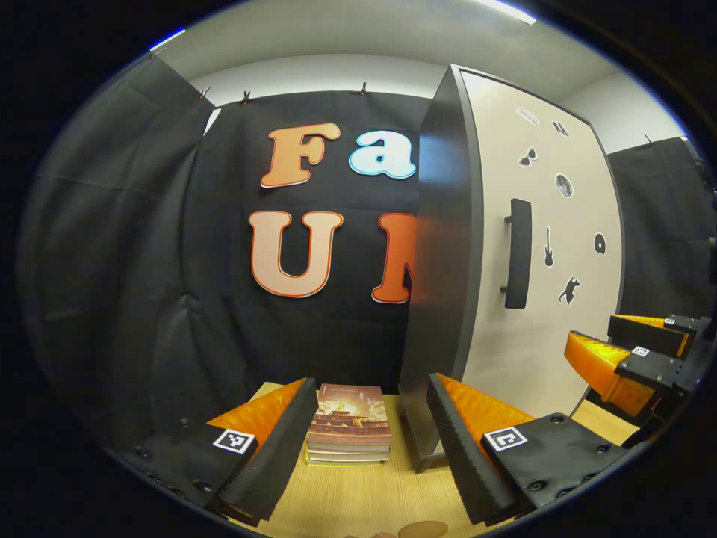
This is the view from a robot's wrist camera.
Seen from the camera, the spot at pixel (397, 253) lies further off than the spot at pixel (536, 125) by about 18.5 in.
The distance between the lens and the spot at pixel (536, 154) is 9.4 in.
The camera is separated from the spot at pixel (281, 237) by 29.3 in.
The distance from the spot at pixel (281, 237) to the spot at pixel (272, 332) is 14.1 in.
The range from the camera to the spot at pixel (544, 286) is 9.9 in.
